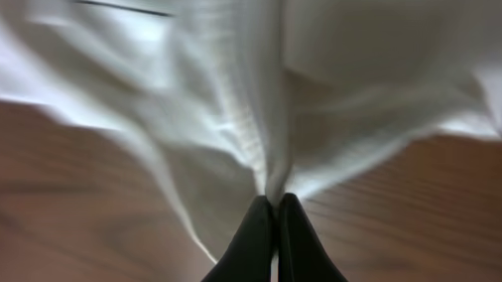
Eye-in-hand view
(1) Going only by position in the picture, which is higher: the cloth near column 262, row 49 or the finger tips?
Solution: the cloth near column 262, row 49
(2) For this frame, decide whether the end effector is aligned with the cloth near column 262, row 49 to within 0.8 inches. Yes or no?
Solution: no
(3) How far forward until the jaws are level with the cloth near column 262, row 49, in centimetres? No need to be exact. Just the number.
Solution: 7
